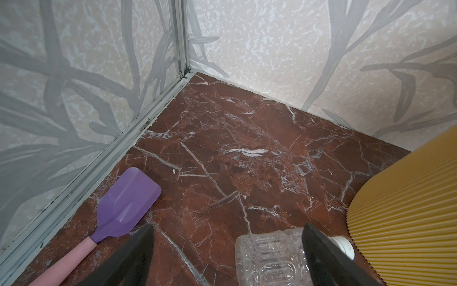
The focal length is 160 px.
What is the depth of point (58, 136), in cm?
26.5
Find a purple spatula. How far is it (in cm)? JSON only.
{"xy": [134, 193], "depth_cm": 24.7}
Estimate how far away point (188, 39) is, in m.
0.455
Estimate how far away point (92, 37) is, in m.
0.262
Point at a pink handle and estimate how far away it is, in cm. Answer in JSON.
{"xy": [54, 275], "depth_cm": 18.8}
